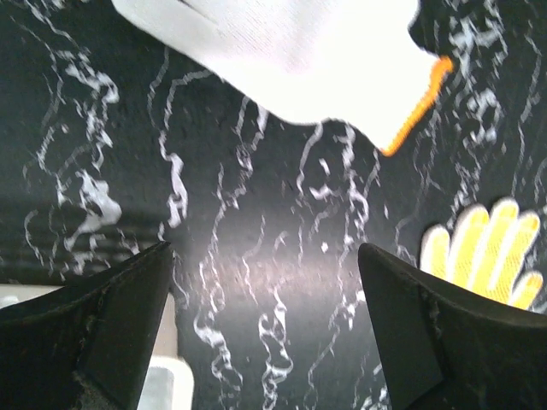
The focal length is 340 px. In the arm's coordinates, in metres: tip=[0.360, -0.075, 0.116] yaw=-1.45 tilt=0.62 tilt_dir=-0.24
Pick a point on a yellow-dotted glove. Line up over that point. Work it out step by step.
Yellow-dotted glove: pixel (481, 260)
Spot straight below the gripper: (232, 192)
Offset right in the picture ~ 0.229 m
Offset up in the picture ~ -0.076 m
Picture right, in the arm's axes = (cos(yaw), sin(yaw)) = (cos(-1.45), sin(-1.45)) = (0.121, -0.993)
Picture up, in the arm's axes = (-sin(yaw), cos(yaw)) = (0.993, 0.121)
Move = offset right * picture right + offset up * picture up = 0.229 * (0.121, -0.993) + (-0.076) * (0.993, 0.121) = (-0.048, -0.237) m
Target = tip + move = (0.360, -0.075) + (-0.048, -0.237) = (0.312, -0.312) m
Distance to move = sqrt((-0.048)**2 + (-0.237)**2) = 0.242 m
Lined up before moving (within 0.02 m)? 0.242 >= 0.02, so no
